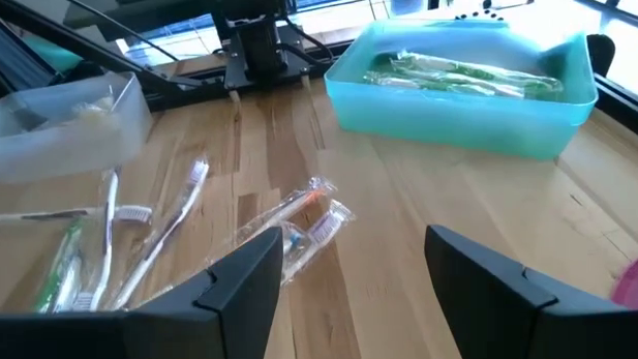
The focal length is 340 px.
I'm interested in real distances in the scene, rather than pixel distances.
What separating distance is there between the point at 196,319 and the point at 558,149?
0.352 m

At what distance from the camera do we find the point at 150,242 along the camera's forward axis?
32.0 cm

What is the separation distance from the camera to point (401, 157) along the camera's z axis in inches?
13.89

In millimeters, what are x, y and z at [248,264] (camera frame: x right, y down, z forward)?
(-16, 19, 77)

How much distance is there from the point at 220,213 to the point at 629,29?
294.8 cm

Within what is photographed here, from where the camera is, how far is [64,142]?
38.9 cm

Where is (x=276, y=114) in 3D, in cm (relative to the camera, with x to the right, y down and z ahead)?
(-5.6, -8.8, 45.3)

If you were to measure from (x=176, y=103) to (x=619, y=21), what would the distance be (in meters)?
2.996

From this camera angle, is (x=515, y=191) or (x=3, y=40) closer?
(x=515, y=191)

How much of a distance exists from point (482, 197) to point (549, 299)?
0.863 feet

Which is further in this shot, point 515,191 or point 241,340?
point 515,191

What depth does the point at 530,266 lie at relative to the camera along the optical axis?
0.244 m

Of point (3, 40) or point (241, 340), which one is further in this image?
point (3, 40)

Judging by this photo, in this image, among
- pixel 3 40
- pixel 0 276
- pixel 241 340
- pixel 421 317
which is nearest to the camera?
pixel 241 340

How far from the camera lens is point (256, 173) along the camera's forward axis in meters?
0.370

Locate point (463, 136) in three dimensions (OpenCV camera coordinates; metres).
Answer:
(0.148, -0.044, 0.338)

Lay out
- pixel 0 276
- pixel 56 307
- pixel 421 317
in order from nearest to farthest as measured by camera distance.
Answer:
pixel 421 317 → pixel 56 307 → pixel 0 276

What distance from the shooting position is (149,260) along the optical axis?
298 mm

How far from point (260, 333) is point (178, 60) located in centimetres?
67.5

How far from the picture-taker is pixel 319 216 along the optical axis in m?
0.310

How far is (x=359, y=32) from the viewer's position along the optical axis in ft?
1.973

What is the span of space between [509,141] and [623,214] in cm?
10.7

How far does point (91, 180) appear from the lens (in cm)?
40.5
